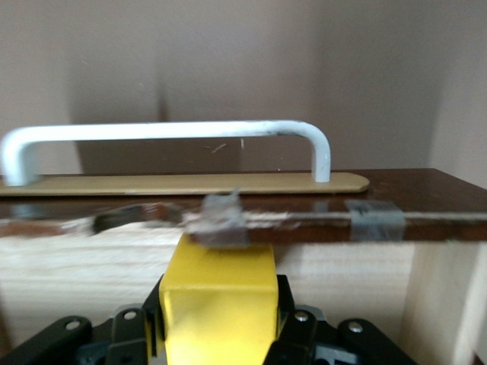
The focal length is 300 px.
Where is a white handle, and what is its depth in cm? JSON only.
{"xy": [163, 131], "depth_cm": 13.8}
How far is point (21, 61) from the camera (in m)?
0.280
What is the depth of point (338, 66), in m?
0.268
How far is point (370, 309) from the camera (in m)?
0.207
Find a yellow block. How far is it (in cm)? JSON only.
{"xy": [220, 308], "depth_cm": 12.1}
